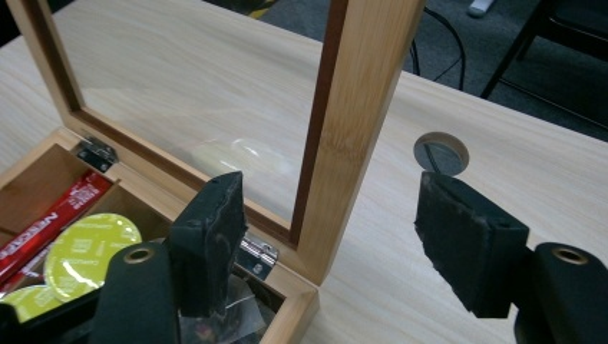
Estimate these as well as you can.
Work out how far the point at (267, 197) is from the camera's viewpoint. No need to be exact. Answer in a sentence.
From the lens, the point at (267, 197) is about 11 in away.

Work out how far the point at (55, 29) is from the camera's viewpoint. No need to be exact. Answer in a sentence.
From the lens, the point at (55, 29) is about 7 in away.

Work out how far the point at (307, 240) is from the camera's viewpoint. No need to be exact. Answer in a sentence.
From the lens, the point at (307, 240) is about 6 in away.

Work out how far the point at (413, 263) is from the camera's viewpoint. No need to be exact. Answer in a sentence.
From the lens, the point at (413, 263) is about 10 in away.

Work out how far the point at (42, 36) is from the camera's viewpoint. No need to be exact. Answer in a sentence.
From the lens, the point at (42, 36) is about 7 in away.

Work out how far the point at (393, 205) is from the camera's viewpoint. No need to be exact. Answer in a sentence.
From the lens, the point at (393, 205) is about 11 in away.

